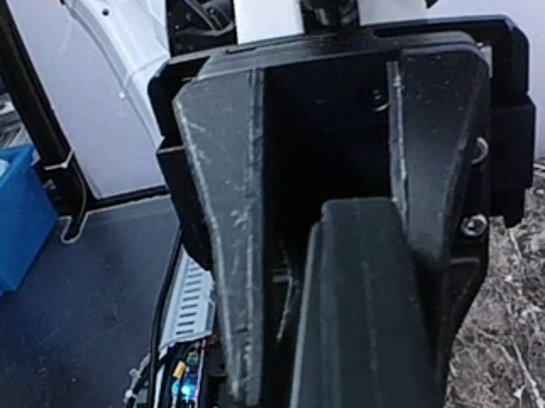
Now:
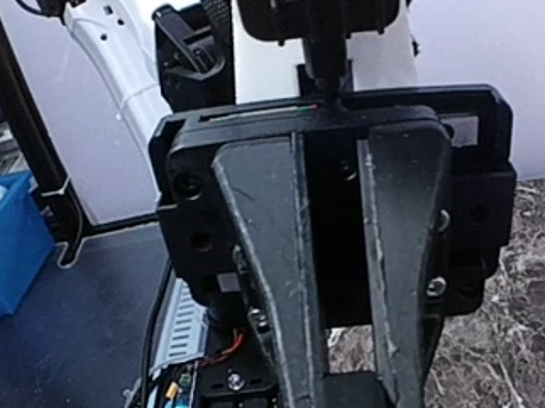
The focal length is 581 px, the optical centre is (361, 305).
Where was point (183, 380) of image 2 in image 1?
[191, 358]
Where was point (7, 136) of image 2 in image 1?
[8, 107]
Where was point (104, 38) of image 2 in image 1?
[105, 13]
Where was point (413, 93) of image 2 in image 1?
moved
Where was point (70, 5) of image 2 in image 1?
out of view
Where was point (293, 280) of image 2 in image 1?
moved
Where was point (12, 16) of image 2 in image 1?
out of view
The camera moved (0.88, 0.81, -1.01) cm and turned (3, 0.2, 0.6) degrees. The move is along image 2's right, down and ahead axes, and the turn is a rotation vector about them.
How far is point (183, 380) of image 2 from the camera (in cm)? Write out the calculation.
In image 1: (191, 358)
Lens distortion: too large to triangulate
Depth by eye ~ 50.6 cm
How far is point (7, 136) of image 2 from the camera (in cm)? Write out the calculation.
In image 1: (8, 107)
Lens distortion: too large to triangulate
Depth by eye ~ 96.4 cm
